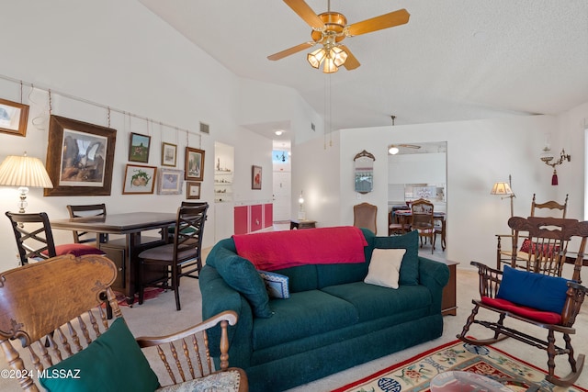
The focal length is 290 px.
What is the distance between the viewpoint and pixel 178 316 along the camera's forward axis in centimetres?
283

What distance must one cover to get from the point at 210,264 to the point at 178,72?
13.3ft

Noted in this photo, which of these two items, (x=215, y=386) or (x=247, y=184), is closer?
(x=215, y=386)

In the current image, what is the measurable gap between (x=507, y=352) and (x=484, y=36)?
10.5 feet

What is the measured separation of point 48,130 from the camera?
127 inches

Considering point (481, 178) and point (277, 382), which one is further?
point (481, 178)

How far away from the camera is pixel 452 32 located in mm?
3326

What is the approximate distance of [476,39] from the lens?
130 inches

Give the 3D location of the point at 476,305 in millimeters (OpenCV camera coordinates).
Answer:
(1347, 808, 2133)

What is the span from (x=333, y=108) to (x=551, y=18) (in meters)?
4.63

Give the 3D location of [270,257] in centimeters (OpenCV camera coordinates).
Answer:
(-19, 50, 235)

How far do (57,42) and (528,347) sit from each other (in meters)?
5.47

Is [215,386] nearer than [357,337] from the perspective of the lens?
Yes

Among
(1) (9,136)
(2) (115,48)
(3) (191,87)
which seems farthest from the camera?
(3) (191,87)

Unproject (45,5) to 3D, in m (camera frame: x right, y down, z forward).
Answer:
(-2.70, -2.07, 3.14)

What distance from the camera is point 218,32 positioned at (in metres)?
4.66

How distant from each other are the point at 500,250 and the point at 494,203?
33.9 inches

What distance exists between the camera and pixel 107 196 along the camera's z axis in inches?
155

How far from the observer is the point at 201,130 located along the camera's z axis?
18.5 ft

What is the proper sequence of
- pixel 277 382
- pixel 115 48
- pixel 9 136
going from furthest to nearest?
pixel 115 48 > pixel 9 136 > pixel 277 382

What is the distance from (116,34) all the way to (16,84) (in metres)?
1.50

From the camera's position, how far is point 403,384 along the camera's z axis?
1.82 m

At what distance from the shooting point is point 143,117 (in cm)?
441
